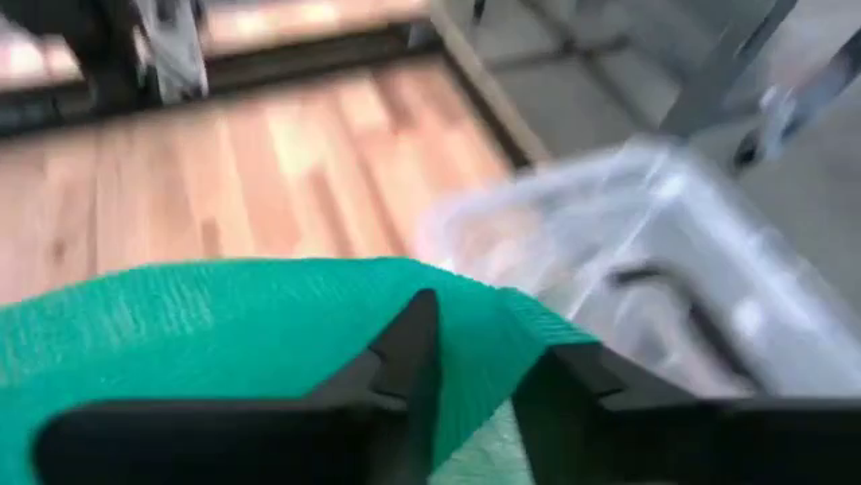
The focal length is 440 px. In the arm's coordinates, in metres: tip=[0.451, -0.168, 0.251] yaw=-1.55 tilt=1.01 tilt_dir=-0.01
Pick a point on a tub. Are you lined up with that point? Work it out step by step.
Tub: pixel (661, 256)
Going straight down, the gripper lands at: (421, 478)
Gap right in the image ~ 0.139 m
Gap up in the image ~ 0.102 m
Image right, in the arm's axes = (cos(yaw), sin(yaw)) = (cos(-1.55), sin(-1.55)) = (0.021, -1.000)
Image up, in the arm's axes = (-sin(yaw), cos(yaw)) = (1.000, 0.021)
Move = gap right * image right + gap up * image up = 0.139 * (0.021, -1.000) + 0.102 * (1.000, 0.021) = (0.105, -0.137) m
New position = tip + move = (0.451, -0.168) + (0.105, -0.137) = (0.556, -0.305) m
Distance to move = sqrt(0.105**2 + (-0.137)**2) = 0.173 m
Lined up (within 0.02 m)? 0.173 >= 0.02, so no
